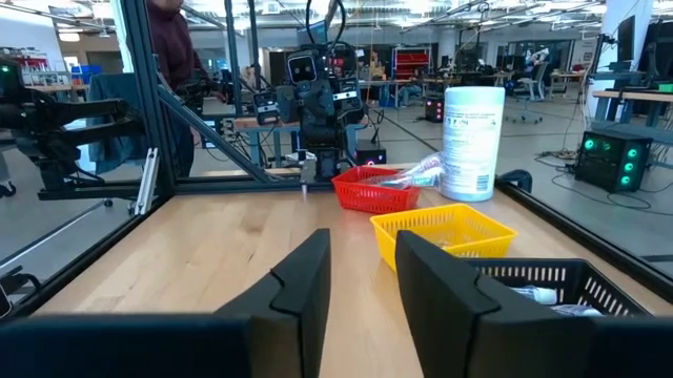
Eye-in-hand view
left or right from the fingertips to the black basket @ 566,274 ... right
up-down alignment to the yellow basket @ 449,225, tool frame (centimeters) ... 17.7 down
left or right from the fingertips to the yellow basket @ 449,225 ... right
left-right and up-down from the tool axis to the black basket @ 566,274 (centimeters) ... 23.5 right; 15.7 down
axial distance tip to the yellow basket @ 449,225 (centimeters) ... 36.5
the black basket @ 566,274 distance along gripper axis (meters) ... 0.209
